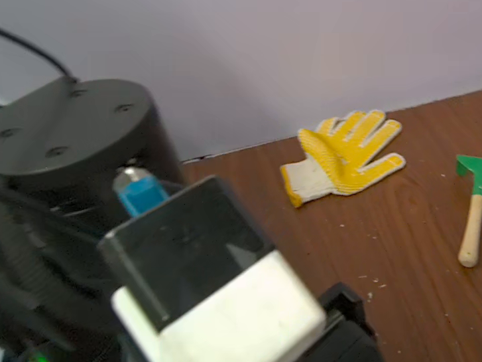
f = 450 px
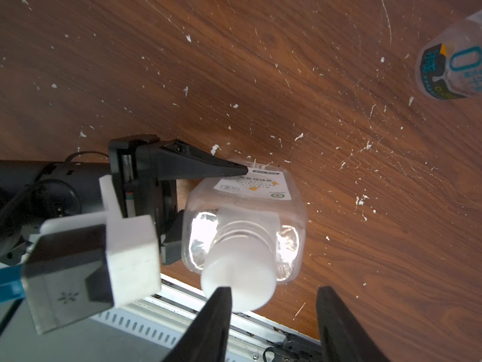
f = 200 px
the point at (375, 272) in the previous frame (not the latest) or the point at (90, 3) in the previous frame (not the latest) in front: point at (375, 272) in the previous frame (not the latest)
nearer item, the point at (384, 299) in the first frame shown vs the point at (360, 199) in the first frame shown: point at (384, 299) in the first frame shown
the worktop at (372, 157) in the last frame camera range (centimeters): 25.0
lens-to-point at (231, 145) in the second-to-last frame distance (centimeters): 77.4
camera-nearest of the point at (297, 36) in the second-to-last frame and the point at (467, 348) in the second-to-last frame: point at (467, 348) in the second-to-last frame
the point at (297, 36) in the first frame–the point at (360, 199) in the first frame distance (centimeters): 24.8
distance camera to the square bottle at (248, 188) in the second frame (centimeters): 16.5
